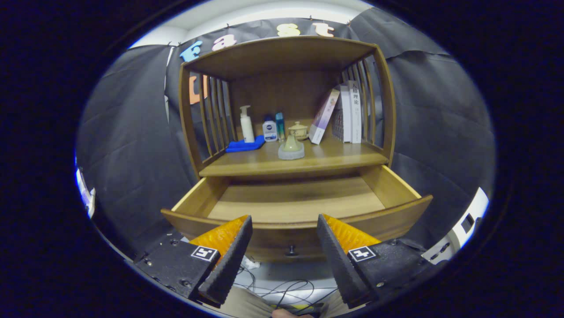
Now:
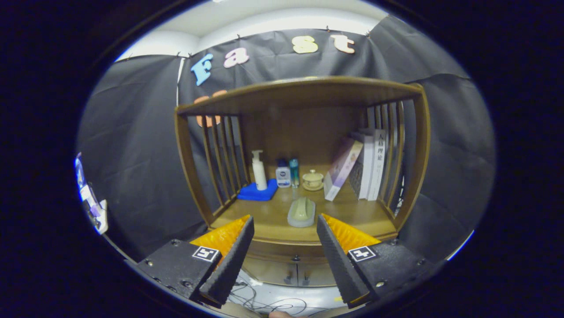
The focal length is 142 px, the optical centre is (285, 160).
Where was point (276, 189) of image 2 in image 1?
[264, 142]
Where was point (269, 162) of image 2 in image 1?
[256, 121]
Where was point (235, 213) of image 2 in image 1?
[224, 162]
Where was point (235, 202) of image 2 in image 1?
[224, 155]
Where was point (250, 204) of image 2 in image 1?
[239, 154]
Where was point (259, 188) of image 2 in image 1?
[247, 141]
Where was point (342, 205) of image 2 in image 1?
[328, 148]
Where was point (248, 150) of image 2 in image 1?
[236, 112]
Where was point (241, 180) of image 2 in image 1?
[229, 138]
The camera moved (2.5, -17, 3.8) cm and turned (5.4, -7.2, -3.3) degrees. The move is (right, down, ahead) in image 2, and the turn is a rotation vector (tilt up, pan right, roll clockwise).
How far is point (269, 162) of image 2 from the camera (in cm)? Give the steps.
In image 1: (256, 121)
Lens distortion: too large to triangulate
Depth by eye: about 62.8 cm
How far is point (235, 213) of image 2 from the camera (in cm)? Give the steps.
In image 1: (224, 162)
Lens distortion: too large to triangulate
Depth by eye: about 42.2 cm
